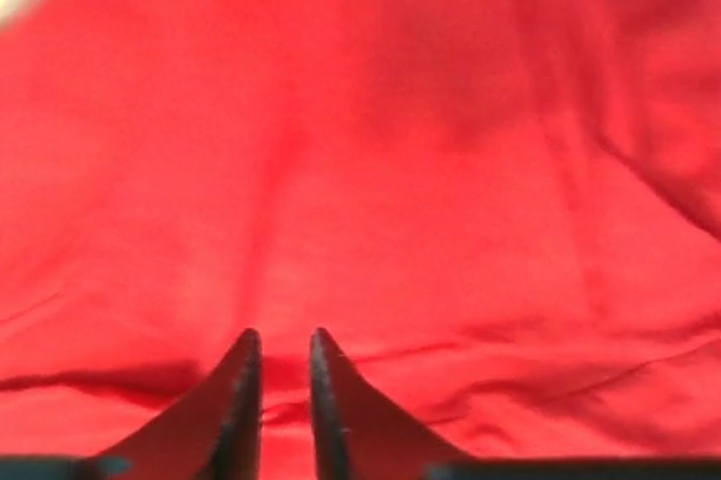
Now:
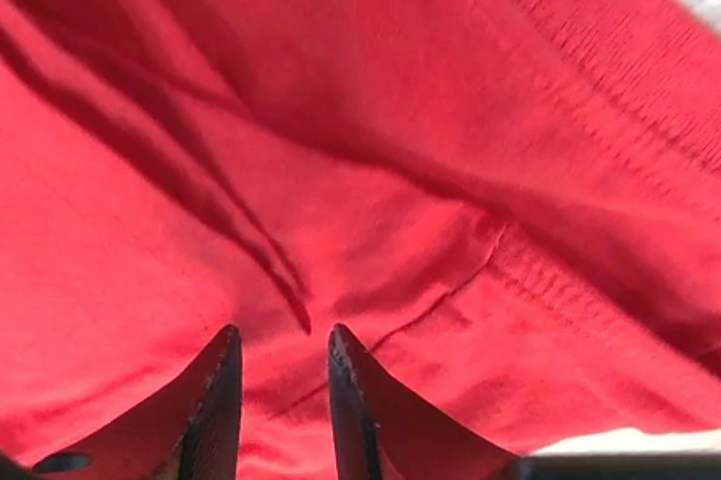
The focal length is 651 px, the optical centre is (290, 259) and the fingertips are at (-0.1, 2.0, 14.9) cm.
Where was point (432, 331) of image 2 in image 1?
[694, 367]
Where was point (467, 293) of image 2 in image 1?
out of view
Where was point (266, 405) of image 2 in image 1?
[525, 396]
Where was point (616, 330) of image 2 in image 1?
out of view
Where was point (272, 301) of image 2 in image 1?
[576, 314]
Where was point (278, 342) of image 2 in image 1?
[566, 347]
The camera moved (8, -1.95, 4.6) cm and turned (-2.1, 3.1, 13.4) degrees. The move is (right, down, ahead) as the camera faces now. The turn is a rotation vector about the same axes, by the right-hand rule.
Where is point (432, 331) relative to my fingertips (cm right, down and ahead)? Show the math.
In image 1: (694, 367)
Lens distortion: small
Corrected for the turn = (694, 367) rotated by (2.1, -3.1, -13.4) degrees = (657, 251)
Parallax in x = 657 − 432 = 225 px
Pixels from centre = 657 − 290 = 367 px
Depth = (focal length × move right − pixels from centre × move ahead) / parallax = (651 × 8 − 367 × 4.6) / 225 = (5208 − 1688.2) / 225 = 3519.8 / 225 = 15.6 cm
Right of the camera = (x − centre x) × depth / focal length = (432 − 290) × 15.6 / 651 = 3.4 cm
Down from the camera = (y − centre y) × depth / focal length = (331 − 259) × 15.6 / 651 = 1.7 cm
From the fingertips = (right, down, depth) − fingertips = (3.4, 1.7, 15.6) − (-0.1, 2.0, 14.9) = (3.5, -0.3, 0.7) cm
Between the fingers? maybe
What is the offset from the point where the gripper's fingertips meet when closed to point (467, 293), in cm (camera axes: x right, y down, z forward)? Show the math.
In image 1: out of view, so can't triangulate
Depth ≈ 14.2 cm
Right of the camera = (x − centre x) × depth / focal length = (467 − 290) × 14.2 / 651 = 3.9 cm
Down from the camera = (y − centre y) × depth / focal length = (293 − 259) × 14.2 / 651 = 0.7 cm
From the fingertips = (right, down, depth) − fingertips = (3.9, 0.7, 14.2) − (-0.1, 2.0, 14.9) = (4.0, -1.3, -0.7) cm
Between the fingers? maybe
